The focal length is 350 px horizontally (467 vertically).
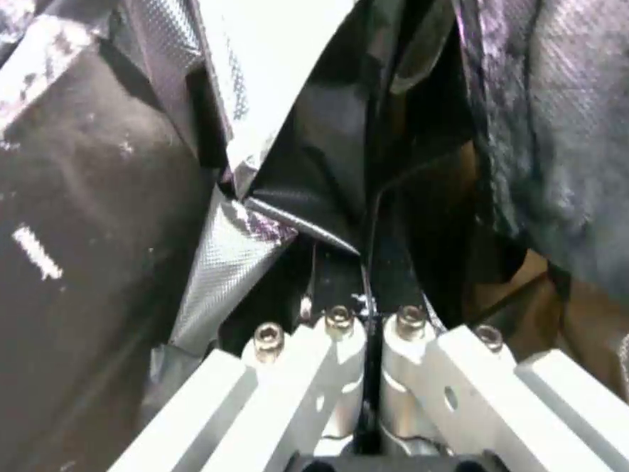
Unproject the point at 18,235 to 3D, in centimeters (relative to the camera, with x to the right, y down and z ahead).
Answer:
(-11.9, 0.0, 14.2)

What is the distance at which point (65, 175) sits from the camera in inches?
5.75

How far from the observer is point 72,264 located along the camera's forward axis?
0.155 m

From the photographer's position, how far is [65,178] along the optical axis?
14.6 cm

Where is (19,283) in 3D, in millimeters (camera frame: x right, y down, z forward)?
(-123, 15, 146)

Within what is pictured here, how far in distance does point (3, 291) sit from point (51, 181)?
3.9cm

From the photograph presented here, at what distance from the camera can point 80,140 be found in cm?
14.6

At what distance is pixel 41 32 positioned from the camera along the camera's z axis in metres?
0.132

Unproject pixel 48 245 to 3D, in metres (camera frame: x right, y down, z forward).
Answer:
(-0.112, 0.003, 0.148)

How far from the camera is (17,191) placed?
13.8 cm

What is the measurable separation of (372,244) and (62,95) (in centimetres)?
12.9

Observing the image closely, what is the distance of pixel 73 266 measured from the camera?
155 mm

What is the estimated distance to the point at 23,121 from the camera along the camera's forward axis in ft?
0.439

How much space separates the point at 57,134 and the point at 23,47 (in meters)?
0.025

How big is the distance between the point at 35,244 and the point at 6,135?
34 mm

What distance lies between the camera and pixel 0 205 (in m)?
0.136
